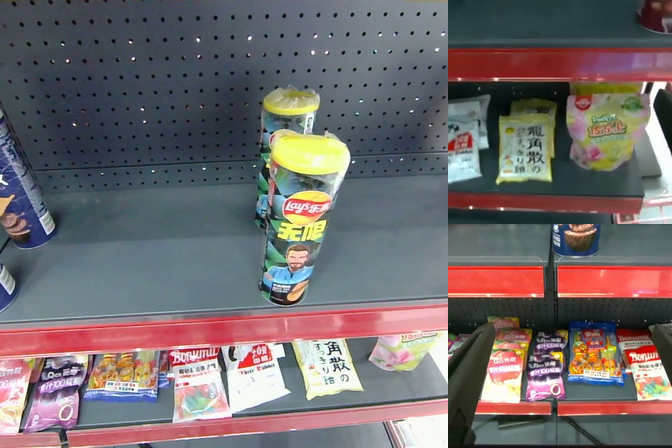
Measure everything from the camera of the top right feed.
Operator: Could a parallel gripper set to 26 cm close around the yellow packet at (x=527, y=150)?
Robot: Yep
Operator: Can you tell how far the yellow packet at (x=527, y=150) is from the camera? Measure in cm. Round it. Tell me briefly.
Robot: Estimated at 70 cm.
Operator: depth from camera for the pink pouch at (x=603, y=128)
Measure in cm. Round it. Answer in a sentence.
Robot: It's 59 cm away.
